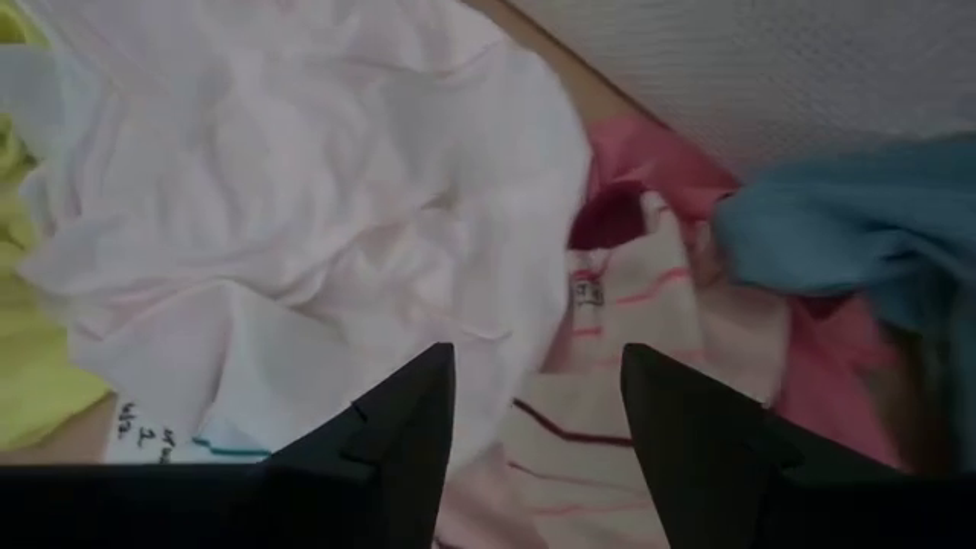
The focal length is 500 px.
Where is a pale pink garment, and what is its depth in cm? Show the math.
Position in the image: (305, 199)
Endpoints: (47, 222), (564, 237)
Apparent span = sqrt((564 - 47)**2 + (237 - 222)**2) = 517 px
True span ~ 18.6 cm
Depth = focal length * true span / apparent span = 500 * 18.6 / 517 = 18.0 cm
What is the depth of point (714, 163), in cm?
21.4
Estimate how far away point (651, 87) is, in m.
0.216
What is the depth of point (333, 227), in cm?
19.1
